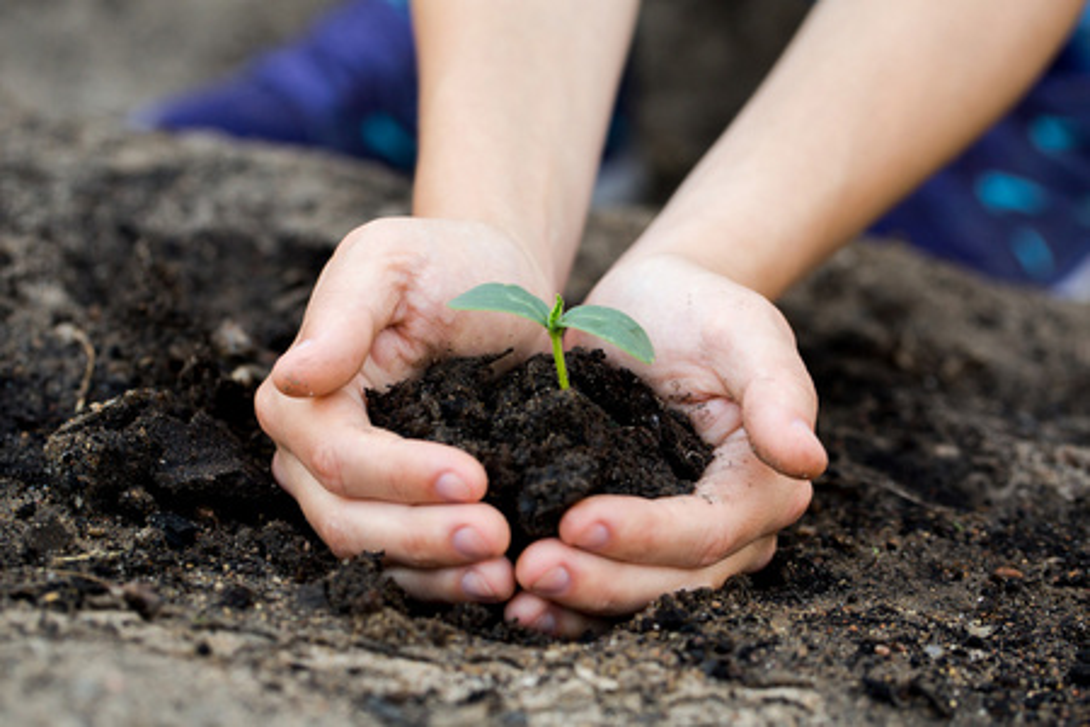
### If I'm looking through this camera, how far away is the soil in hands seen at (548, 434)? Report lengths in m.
Somewhere near 0.409 m.

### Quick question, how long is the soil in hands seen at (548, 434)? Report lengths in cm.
About 9.0 cm, I think.

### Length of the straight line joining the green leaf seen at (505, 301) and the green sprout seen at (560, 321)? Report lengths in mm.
Around 17 mm.

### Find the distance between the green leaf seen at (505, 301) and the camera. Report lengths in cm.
39.9 cm or so.

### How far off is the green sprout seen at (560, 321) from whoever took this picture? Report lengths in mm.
Around 406 mm.

